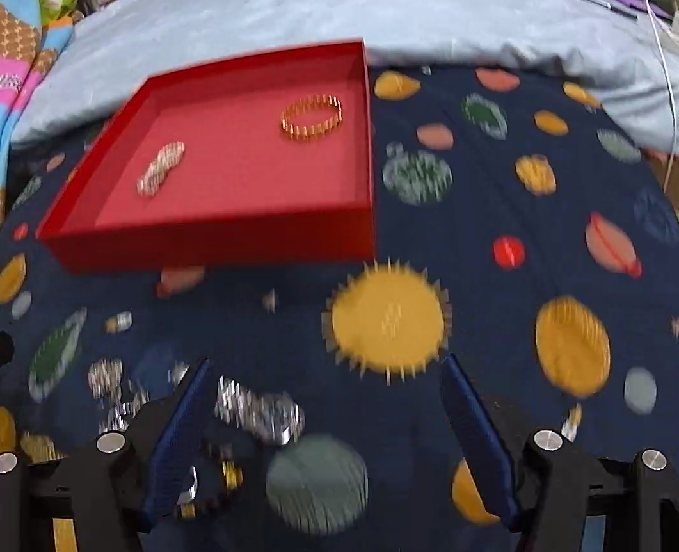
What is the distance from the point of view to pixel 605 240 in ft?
0.749

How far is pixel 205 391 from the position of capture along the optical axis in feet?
0.333

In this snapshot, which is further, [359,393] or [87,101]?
[87,101]

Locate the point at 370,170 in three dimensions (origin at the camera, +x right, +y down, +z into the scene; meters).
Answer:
(0.017, -0.058, 0.212)

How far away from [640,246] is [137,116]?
46.4 centimetres

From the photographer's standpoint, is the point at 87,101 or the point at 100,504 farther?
the point at 87,101

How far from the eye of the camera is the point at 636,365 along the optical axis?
0.177m

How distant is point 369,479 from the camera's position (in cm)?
16.8

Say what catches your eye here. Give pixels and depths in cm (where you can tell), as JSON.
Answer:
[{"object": "white cable", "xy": [669, 85]}, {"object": "tray", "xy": [212, 243], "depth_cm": 22.6}]

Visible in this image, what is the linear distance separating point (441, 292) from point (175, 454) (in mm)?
175

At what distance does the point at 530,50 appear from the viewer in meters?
0.352

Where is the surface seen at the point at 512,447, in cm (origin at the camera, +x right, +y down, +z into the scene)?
(3.7, 3.7, 7.3)

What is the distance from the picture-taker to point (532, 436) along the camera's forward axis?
0.073 meters

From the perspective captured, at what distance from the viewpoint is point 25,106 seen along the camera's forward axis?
428 mm

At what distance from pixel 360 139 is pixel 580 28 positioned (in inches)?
15.97

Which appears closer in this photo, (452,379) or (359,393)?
(452,379)

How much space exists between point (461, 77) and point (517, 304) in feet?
0.875

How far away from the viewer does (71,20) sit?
2.045 ft
